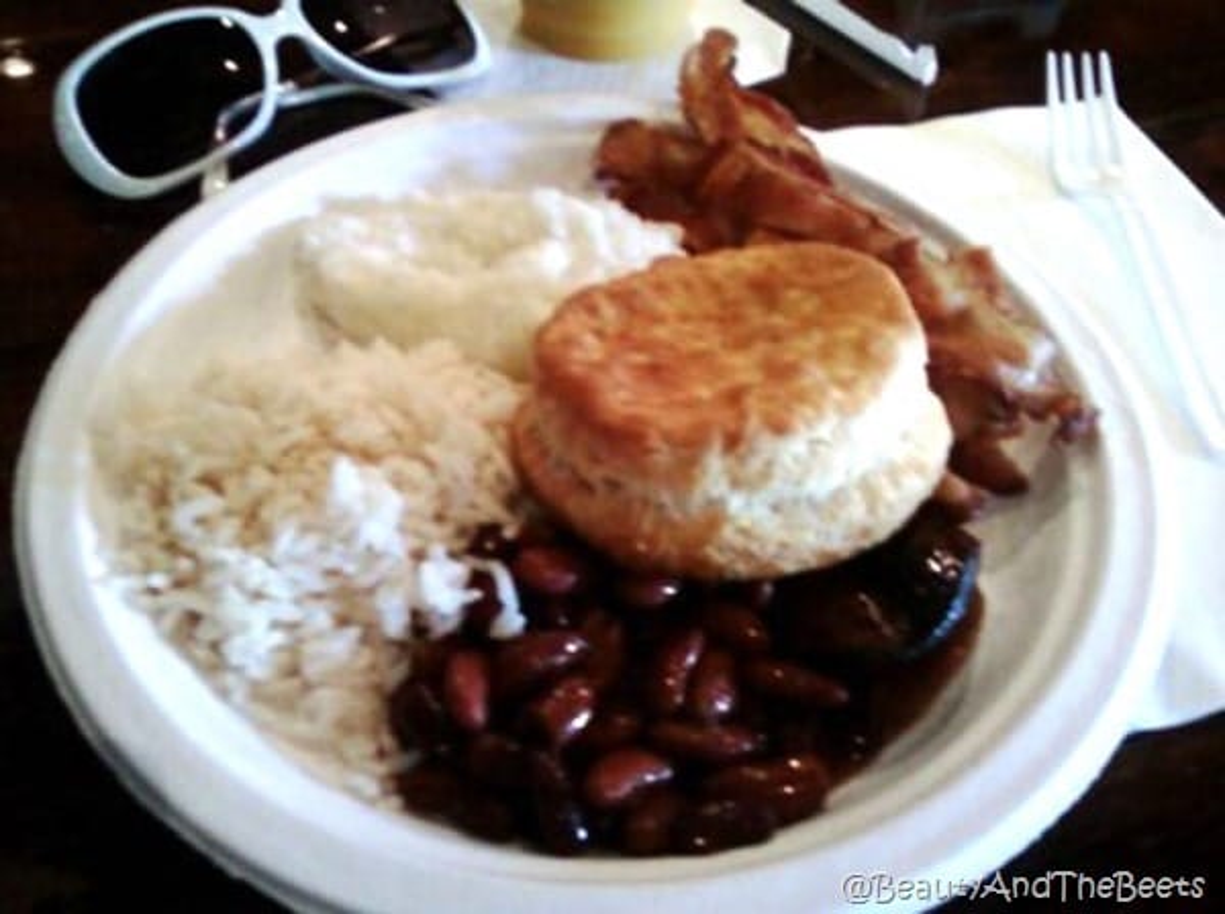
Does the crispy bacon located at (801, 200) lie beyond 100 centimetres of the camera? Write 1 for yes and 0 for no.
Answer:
0
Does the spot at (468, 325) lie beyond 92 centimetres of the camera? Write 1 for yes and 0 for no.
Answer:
0
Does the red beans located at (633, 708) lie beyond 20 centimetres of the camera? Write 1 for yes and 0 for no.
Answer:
1
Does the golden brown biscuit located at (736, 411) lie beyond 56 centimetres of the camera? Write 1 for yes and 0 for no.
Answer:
0
